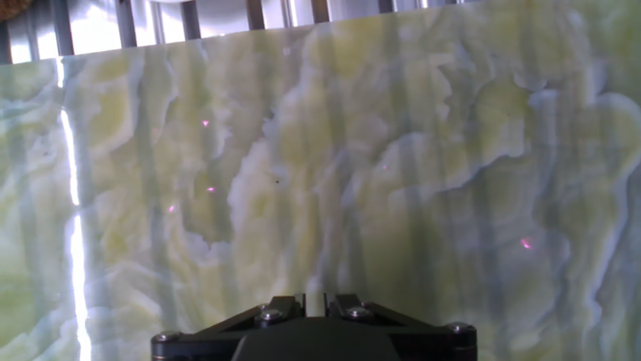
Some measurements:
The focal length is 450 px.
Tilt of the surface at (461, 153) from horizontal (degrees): 0
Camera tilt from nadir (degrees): 2
